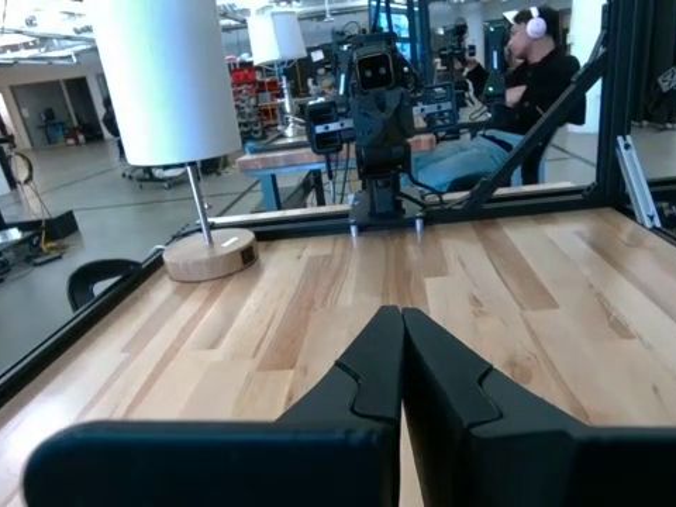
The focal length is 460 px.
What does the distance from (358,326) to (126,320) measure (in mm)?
307

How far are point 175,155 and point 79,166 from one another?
549.8cm

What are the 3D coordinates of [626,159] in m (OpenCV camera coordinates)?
(0.434, -0.141, 0.664)

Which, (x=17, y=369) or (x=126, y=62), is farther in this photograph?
(x=126, y=62)

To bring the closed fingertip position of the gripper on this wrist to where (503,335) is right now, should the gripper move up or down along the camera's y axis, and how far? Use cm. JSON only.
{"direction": "down", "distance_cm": 5.9}

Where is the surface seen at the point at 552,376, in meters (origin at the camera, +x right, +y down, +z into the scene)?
(0.176, 0.101, 0.363)

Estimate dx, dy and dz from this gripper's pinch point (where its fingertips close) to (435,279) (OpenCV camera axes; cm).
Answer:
(10.7, 1.3, 45.6)

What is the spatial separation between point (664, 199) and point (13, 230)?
179.63 inches

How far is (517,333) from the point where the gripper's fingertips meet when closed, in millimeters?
361

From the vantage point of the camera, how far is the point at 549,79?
2.216 m

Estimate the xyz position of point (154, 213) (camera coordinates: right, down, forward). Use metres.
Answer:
(-1.742, -0.381, 4.413)

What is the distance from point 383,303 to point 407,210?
0.287 m

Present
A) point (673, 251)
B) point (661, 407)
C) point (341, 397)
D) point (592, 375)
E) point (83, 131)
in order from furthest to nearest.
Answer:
point (83, 131) → point (673, 251) → point (592, 375) → point (661, 407) → point (341, 397)

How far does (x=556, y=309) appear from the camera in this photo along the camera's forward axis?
45.7 cm

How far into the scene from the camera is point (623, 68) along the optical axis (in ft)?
2.097

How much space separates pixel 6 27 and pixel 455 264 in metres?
5.561

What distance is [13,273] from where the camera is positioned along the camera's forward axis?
3.659m

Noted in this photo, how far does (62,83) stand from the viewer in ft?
16.436

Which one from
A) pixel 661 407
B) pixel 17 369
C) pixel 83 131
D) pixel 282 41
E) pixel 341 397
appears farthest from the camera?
pixel 83 131

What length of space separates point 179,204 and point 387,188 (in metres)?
4.168

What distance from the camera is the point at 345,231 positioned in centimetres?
78.5

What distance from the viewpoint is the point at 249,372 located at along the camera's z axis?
438mm

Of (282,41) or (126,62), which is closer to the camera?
(126,62)

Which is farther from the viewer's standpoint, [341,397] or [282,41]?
[282,41]

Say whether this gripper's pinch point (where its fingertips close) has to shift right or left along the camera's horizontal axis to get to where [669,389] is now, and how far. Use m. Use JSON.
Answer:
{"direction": "right", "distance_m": 0.235}

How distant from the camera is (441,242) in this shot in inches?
26.53

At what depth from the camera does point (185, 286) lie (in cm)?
66.0
